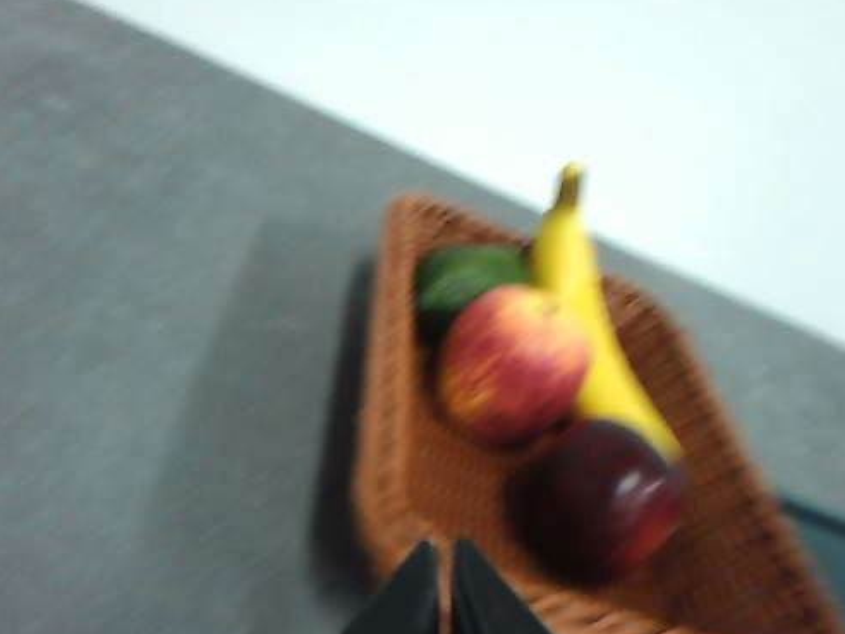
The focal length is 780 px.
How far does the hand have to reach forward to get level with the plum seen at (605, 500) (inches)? Roughly 6.2 inches ahead of the tips.
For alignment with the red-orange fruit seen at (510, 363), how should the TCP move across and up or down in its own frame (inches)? Shift 1.1 inches right and 1.7 inches down.
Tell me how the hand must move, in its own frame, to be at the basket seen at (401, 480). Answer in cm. The fingertips will meet the basket seen at (401, 480) after a gripper-frame move of 1.5 centimetres left, 4.3 centimetres down and 10.9 centimetres forward.
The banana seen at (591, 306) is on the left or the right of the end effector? I'm going with right.
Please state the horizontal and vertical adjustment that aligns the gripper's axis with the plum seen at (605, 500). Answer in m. To center the plum seen at (605, 500) on the tool axis, the gripper moves 0.060 metres right and 0.078 metres down.
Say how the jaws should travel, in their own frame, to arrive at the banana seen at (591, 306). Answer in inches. It's 3.1 inches right, 1.7 inches down and 12.0 inches forward.
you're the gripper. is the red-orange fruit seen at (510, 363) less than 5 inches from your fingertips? No.
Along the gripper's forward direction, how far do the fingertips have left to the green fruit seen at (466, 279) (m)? Looks like 0.287 metres.
